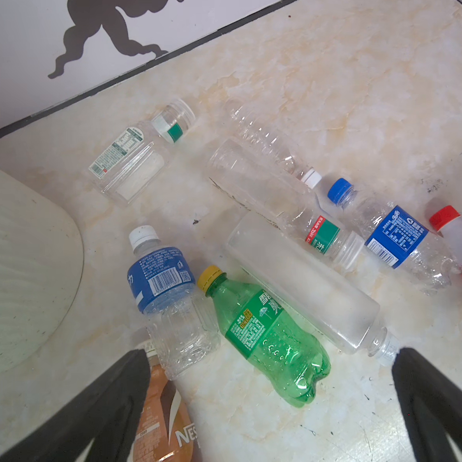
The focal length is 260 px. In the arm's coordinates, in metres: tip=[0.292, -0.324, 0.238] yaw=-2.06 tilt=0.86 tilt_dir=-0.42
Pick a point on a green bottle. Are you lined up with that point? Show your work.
Green bottle: pixel (278, 347)
Spot straight below the gripper: (279, 344)
Offset right in the image ≈ -0.001 m
Offset up in the image ≈ -0.003 m
Image right, in the arm's axes = (cos(yaw), sin(yaw)) = (cos(-2.06), sin(-2.06)) = (-0.470, -0.883)
Image up, in the arm's axes = (-sin(yaw), cos(yaw)) = (0.883, -0.470)
Move = offset right × image right + offset up × image up = -0.001 × (-0.470, -0.883) + (-0.003) × (0.883, -0.470) = (-0.002, 0.002) m
Goal = tip + move = (0.292, -0.324) + (-0.002, 0.002) = (0.290, -0.322) m
Distance to move = √((-0.002)² + 0.002²) = 0.003 m
Lined up (within 0.02 m)? 0.003 < 0.02, so yes
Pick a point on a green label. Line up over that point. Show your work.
Green label: pixel (260, 311)
Spot straight below the gripper: (279, 344)
Offset right in the image ≈ -0.018 m
Offset up in the image ≈ 0.029 m
Image right, in the arm's axes = (cos(yaw), sin(yaw)) = (cos(-2.06), sin(-2.06)) = (-0.470, -0.883)
Image up, in the arm's axes = (-sin(yaw), cos(yaw)) = (0.883, -0.470)
Move = offset right × image right + offset up × image up = -0.018 × (-0.470, -0.883) + 0.029 × (0.883, -0.470) = (0.034, 0.002) m
Goal = tip + move = (0.292, -0.324) + (0.034, 0.002) = (0.326, -0.322) m
Distance to move = √(0.034² + 0.002²) = 0.034 m
Lined up already (within 0.02 m)? 0.034 ≥ 0.02, so no
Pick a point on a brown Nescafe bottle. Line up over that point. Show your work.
Brown Nescafe bottle: pixel (166, 431)
Spot straight below the gripper: (279, 344)
Offset right in the image ≈ -0.105 m
Offset up in the image ≈ -0.068 m
Image right, in the arm's axes = (cos(yaw), sin(yaw)) = (cos(-2.06), sin(-2.06)) = (-0.470, -0.883)
Image up, in the arm's axes = (-sin(yaw), cos(yaw)) = (0.883, -0.470)
Move = offset right × image right + offset up × image up = -0.105 × (-0.470, -0.883) + (-0.068) × (0.883, -0.470) = (-0.011, 0.125) m
Goal = tip + move = (0.292, -0.324) + (-0.011, 0.125) = (0.281, -0.199) m
Distance to move = √((-0.011)² + 0.125²) = 0.125 m
Lined up already (within 0.02 m)? 0.125 ≥ 0.02, so no
